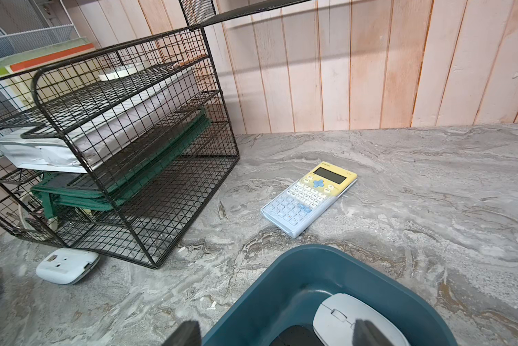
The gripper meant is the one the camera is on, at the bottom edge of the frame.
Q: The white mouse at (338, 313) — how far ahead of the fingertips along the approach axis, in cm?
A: Approx. 10.1 cm
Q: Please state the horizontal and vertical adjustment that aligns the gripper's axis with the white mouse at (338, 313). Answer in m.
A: Right 0.060 m, then down 0.114 m
